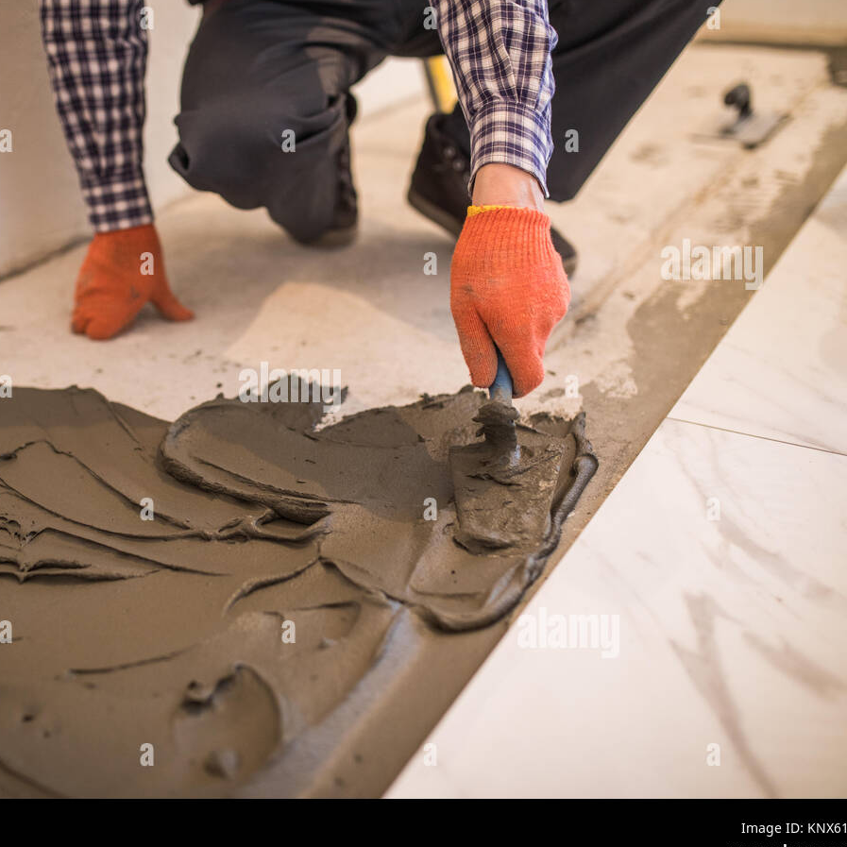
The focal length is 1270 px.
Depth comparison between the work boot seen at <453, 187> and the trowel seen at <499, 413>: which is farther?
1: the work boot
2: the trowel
1
